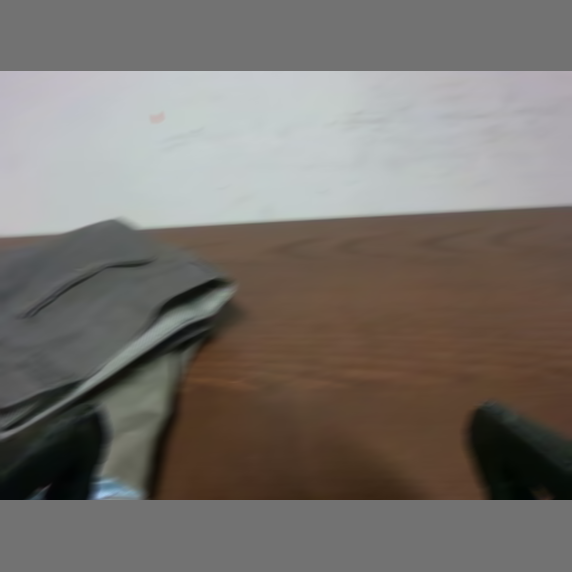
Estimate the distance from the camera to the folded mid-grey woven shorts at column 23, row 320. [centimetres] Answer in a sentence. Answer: The folded mid-grey woven shorts at column 23, row 320 lie at roughly 32.2 cm from the camera.
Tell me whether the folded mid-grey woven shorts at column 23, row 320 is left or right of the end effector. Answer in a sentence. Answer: The folded mid-grey woven shorts at column 23, row 320 lie to the gripper's left.
